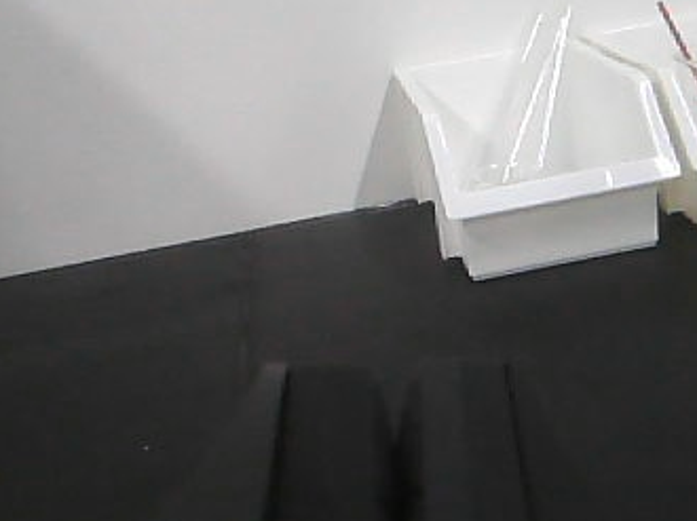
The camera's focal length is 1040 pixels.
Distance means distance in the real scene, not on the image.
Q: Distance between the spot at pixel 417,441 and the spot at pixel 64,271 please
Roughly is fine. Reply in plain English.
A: The distance separating the spot at pixel 417,441 and the spot at pixel 64,271 is roughly 814 mm.
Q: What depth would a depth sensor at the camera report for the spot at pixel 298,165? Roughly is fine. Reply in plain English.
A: From where the picture was taken, the spot at pixel 298,165 is about 884 mm away.
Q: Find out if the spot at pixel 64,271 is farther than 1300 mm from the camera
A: no
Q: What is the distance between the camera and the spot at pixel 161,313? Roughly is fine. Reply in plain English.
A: The estimated depth of the spot at pixel 161,313 from the camera is 749 mm.
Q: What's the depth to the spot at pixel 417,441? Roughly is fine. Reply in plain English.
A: From the viewpoint of this photo, the spot at pixel 417,441 is 101 mm away.
